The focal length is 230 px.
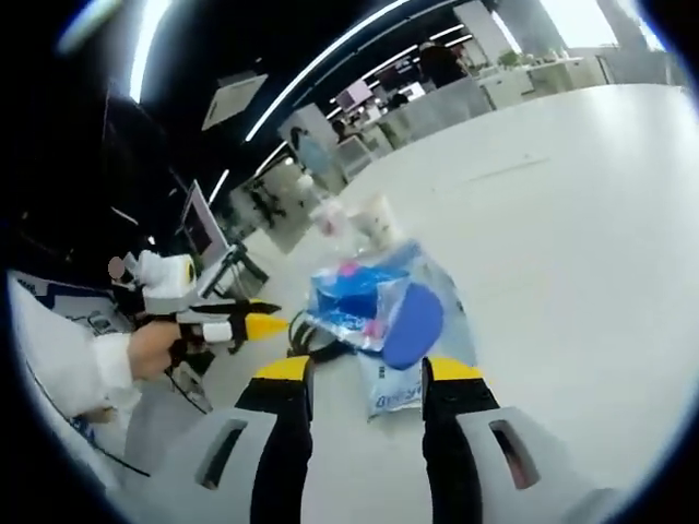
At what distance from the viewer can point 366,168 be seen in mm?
1069

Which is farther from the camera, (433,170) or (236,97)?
(236,97)

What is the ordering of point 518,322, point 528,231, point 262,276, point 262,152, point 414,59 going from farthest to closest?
point 262,152 → point 414,59 → point 262,276 → point 528,231 → point 518,322

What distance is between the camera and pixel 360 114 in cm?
321.5

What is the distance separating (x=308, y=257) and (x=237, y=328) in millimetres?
369

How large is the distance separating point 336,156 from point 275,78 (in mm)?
2231

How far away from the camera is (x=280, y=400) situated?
0.205 ft

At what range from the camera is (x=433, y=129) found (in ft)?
3.385

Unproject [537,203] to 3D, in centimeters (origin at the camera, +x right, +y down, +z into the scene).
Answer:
(23.7, -7.0, 24.4)

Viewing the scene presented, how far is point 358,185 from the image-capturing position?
2.920ft

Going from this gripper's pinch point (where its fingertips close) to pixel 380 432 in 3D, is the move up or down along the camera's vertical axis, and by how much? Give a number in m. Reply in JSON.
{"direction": "down", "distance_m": 0.102}

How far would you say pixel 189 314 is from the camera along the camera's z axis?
0.209m

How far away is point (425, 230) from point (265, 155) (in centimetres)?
553.9

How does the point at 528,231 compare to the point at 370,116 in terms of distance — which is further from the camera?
the point at 370,116

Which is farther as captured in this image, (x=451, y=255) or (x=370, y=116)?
(x=370, y=116)

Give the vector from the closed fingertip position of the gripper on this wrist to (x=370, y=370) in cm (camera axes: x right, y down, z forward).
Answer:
(-0.4, 6.0, 8.2)

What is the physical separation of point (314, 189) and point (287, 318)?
245 millimetres

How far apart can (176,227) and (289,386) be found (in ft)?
17.766

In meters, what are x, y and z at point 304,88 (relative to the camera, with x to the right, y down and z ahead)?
(-1.351, -3.776, 4.147)

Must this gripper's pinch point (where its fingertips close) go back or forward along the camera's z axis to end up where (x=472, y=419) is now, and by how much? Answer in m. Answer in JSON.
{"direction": "back", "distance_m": 0.069}

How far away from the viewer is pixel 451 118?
956 millimetres

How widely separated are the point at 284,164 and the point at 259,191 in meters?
0.869

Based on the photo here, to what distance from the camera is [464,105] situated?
2.911 ft

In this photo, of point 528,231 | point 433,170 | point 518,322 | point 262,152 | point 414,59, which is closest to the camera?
point 518,322

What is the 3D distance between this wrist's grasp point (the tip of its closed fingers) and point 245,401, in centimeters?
8.7

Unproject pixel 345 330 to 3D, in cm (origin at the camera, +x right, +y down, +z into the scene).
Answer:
(-2.1, 8.9, 26.0)

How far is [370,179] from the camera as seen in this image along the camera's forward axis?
851 mm
